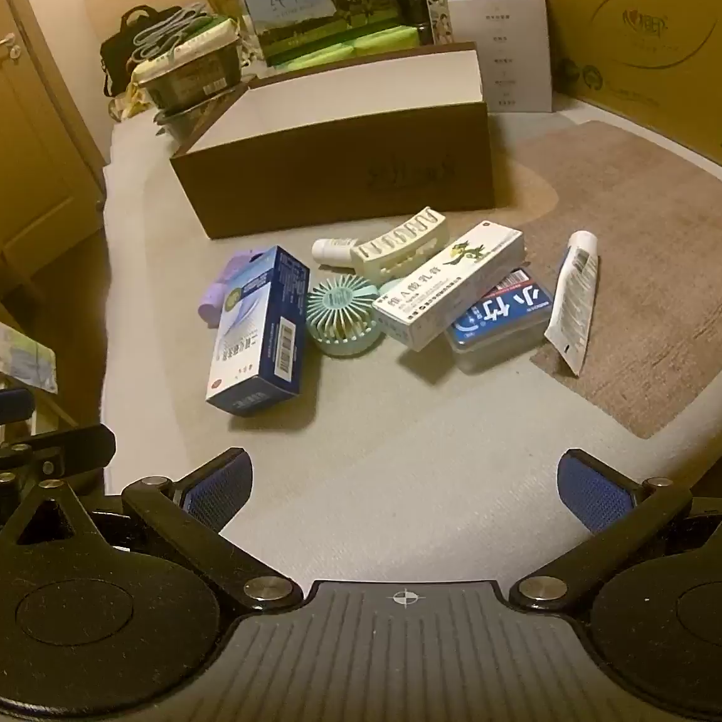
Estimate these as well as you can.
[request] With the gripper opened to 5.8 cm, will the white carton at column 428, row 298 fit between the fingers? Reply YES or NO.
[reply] YES
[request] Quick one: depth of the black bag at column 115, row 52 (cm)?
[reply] about 124.1 cm
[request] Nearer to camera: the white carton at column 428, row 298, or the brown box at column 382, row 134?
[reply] the white carton
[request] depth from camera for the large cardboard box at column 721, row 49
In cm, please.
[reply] about 36.1 cm
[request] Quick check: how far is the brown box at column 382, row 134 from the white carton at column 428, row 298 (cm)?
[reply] about 19.6 cm
